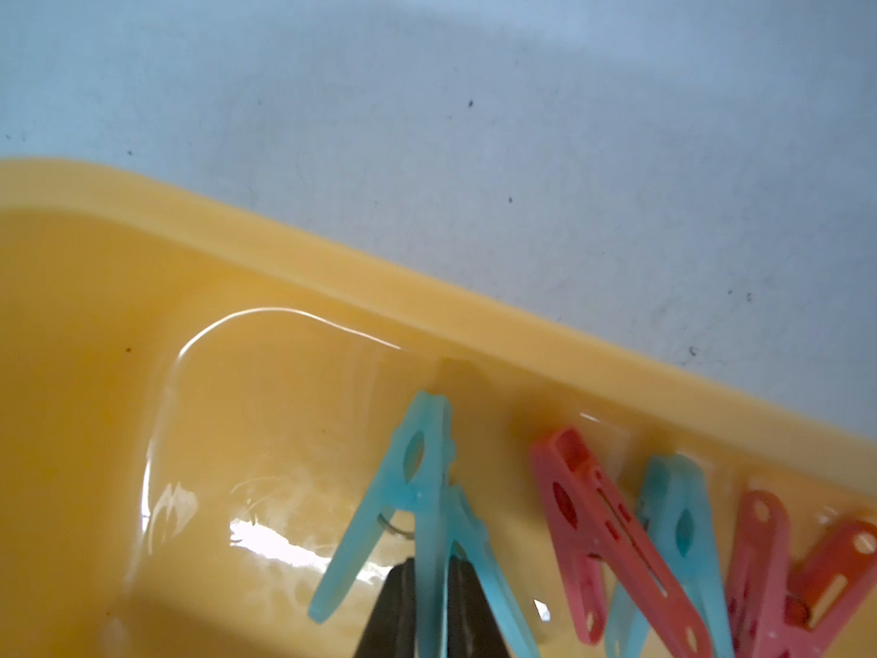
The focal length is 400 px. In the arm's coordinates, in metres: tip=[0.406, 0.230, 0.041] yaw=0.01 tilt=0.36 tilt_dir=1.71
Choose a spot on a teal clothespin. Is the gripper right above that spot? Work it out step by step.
Teal clothespin: pixel (417, 470)
Spot straight below the gripper: (437, 585)
Error right in the picture: about -0.006 m
Error up in the picture: about 0.022 m
Picture right, in the arm's axes = (cos(yaw), sin(yaw)) = (cos(0.01), sin(0.01)) = (1.000, 0.010)
Picture up, in the arm's axes = (-sin(yaw), cos(yaw)) = (-0.010, 1.000)
Move = error right * picture right + error up * picture up = -0.006 * (1.000, 0.010) + 0.022 * (-0.010, 1.000) = (-0.006, 0.022) m
New position = tip + move = (0.406, 0.230) + (-0.006, 0.022) = (0.400, 0.252) m
Length of the move = sqrt((-0.006)^2 + 0.022^2) = 0.023 m
Lined up (within 0.02 m)? 0.023 >= 0.02, so no
